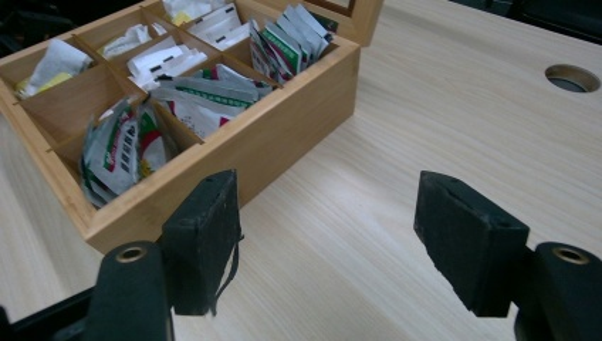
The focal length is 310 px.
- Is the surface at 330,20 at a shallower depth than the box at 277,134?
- No
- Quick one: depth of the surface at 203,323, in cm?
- About 19.7 cm
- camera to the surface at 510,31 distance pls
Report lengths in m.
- About 0.392 m
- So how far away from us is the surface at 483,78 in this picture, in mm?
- About 336 mm
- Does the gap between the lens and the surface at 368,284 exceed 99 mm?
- Yes
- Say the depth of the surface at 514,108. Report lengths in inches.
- About 12.0 in
